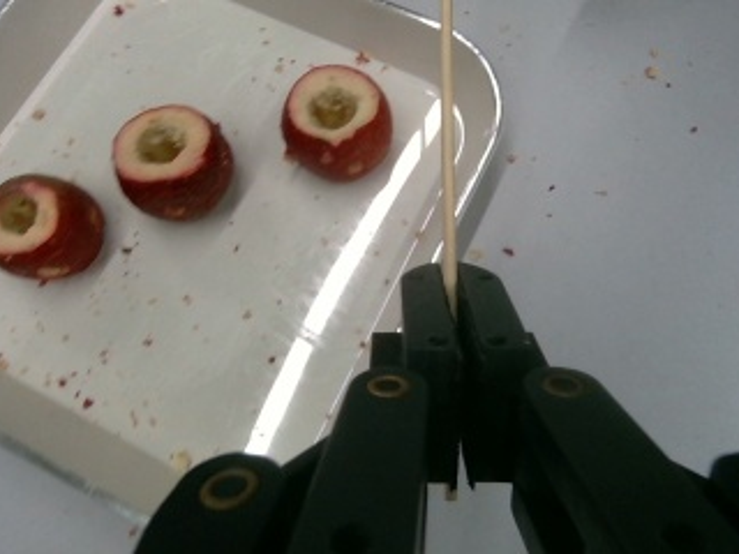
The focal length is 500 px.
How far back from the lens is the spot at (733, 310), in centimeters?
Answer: About 13.6 centimeters.
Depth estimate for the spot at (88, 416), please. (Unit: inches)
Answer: Roughly 5.5 inches from the viewpoint.
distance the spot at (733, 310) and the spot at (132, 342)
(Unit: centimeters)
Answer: About 16.9 centimeters.
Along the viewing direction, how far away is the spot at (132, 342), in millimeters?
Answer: It's about 143 millimeters away.
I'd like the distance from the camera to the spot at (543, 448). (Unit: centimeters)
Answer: Looks like 6.2 centimeters.
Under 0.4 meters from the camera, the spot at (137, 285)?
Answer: Yes.
